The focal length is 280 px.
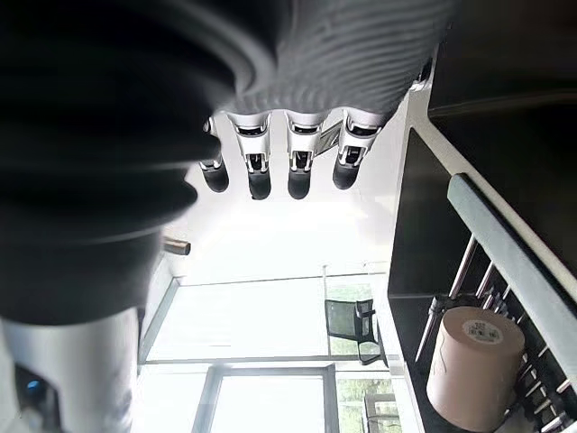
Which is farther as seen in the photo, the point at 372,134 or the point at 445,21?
the point at 372,134

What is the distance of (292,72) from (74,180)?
0.058 metres

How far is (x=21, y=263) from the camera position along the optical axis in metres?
0.049

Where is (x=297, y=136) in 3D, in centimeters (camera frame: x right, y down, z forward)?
(1.1, -4.6, 13.9)

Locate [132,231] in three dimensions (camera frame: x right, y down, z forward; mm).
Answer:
(-29, 0, 57)

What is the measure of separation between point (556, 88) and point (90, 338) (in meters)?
0.479

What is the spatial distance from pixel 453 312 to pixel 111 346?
40.3 centimetres

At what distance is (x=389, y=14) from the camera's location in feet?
0.217

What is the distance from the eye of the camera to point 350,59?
7.4cm

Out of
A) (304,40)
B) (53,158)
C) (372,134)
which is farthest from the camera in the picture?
(372,134)

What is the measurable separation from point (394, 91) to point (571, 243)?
220 mm

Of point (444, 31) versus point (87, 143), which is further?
point (444, 31)

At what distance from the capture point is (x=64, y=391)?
2.43 inches

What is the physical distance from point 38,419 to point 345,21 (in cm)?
11.3

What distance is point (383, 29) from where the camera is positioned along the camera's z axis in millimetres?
67

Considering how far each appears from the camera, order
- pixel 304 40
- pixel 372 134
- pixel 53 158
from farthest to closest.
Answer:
pixel 372 134 > pixel 304 40 > pixel 53 158

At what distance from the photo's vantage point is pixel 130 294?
0.208 ft

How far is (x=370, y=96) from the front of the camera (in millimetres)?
87

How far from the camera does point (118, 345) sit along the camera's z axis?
6.5 cm

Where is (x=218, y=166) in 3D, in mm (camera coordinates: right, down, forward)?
(-40, -46, 203)

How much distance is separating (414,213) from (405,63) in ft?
1.650

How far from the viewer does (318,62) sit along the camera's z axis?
0.074 meters

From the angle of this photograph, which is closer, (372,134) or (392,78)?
(392,78)
